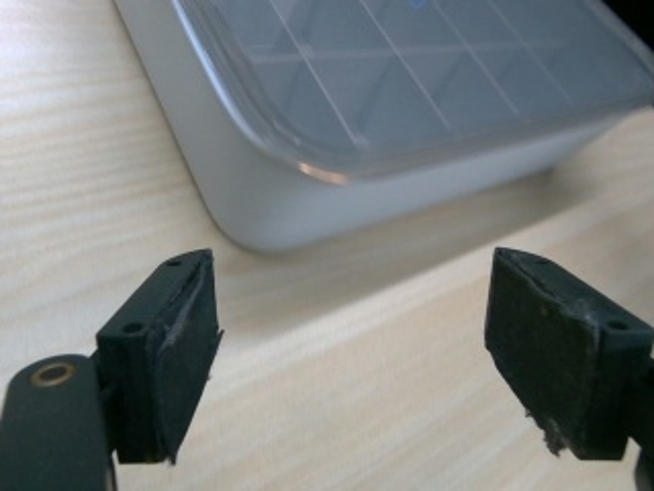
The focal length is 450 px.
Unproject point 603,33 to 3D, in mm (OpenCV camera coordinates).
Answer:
(201, -154, 323)

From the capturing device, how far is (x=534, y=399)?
83mm

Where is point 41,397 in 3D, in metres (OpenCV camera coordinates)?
(-0.039, 0.021, 0.060)

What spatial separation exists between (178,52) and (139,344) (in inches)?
6.18

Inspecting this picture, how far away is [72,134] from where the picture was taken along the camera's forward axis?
21.2cm

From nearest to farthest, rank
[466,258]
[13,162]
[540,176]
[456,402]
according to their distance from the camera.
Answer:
1. [13,162]
2. [456,402]
3. [466,258]
4. [540,176]

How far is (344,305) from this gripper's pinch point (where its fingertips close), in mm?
115

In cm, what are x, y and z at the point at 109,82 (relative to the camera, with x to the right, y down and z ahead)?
(-11.7, -8.7, 23.5)

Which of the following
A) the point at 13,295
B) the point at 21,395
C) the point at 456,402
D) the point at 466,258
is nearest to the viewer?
the point at 21,395

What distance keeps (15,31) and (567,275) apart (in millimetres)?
278

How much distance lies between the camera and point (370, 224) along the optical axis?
252mm

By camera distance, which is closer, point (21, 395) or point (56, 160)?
point (21, 395)

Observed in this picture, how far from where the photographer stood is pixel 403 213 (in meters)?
0.268

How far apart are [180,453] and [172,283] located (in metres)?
0.115

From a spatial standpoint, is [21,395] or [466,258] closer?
[21,395]

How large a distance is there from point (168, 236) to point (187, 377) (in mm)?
139

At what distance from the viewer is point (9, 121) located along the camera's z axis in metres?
0.203

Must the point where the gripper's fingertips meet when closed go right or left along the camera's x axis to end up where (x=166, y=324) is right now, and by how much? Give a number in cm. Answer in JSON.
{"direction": "left", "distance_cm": 3.4}

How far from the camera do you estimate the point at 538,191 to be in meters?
0.339

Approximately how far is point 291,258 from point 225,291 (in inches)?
1.52

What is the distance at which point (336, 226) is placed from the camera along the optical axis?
0.737 feet

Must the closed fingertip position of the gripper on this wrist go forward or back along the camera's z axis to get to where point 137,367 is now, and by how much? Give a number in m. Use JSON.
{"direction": "back", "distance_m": 0.048}

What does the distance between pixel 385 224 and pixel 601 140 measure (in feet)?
0.937

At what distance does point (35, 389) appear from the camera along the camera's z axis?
0.061 metres

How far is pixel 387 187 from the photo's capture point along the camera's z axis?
210mm

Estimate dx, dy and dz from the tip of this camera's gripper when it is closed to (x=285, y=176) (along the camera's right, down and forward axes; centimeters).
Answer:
(-2.3, -3.2, 4.5)

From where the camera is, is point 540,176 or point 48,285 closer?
point 48,285
